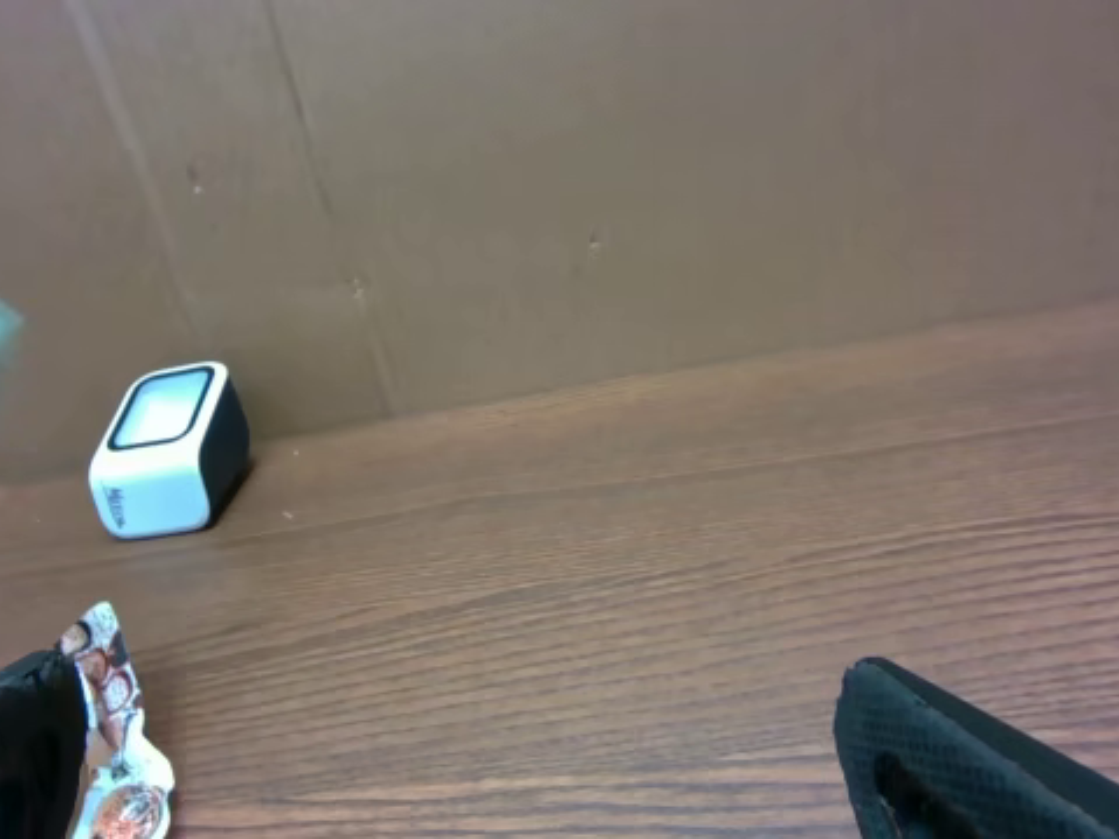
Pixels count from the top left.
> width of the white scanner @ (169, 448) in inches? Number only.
4.6
